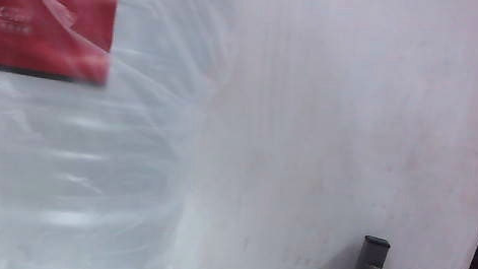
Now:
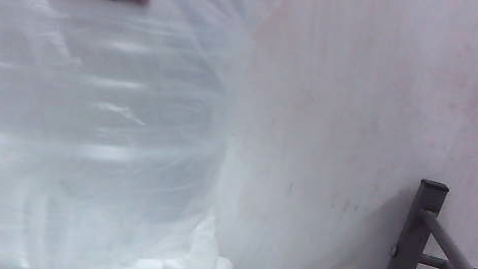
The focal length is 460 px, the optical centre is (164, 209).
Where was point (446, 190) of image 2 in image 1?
[387, 246]
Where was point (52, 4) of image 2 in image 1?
[14, 85]
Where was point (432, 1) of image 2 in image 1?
[367, 75]
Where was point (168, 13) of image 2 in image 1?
[124, 94]
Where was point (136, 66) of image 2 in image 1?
[94, 140]
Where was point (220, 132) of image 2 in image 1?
[176, 195]
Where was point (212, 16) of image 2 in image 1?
[165, 96]
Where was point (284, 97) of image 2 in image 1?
[238, 158]
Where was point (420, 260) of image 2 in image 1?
out of view
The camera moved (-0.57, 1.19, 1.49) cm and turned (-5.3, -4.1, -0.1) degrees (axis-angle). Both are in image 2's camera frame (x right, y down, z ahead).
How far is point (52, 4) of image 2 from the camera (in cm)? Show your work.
In image 1: (14, 85)
Lens distortion: small
Without the rotation = (14, 85) rotated by (5.3, 4.1, 0.1) degrees = (46, 41)
Disparity in y = 41 - 4 = 37 px
Pixels from centre = 41 - 209 = -168 px
Depth = (focal length * move down - pixels from centre * move ahead) / disparity = (460 * 1.19 - (-168) * 1.49) / 37 = (547.4 - (-250.32)) / 37 = 797.72 / 37 = 21.6 cm
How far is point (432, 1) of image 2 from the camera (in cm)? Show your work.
In image 1: (367, 75)
Lens distortion: small
Without the rotation = (367, 75) rotated by (5.3, 4.1, 0.1) degrees = (416, 22)
Disparity in y = 22 - 1 = 21 px
Pixels from centre = 22 - 209 = -187 px
Depth = (focal length * move down - pixels from centre * move ahead) / disparity = (460 * 1.19 - (-187) * 1.49) / 21 = (547.4 - (-278.63)) / 21 = 826.03 / 21 = 39.3 cm
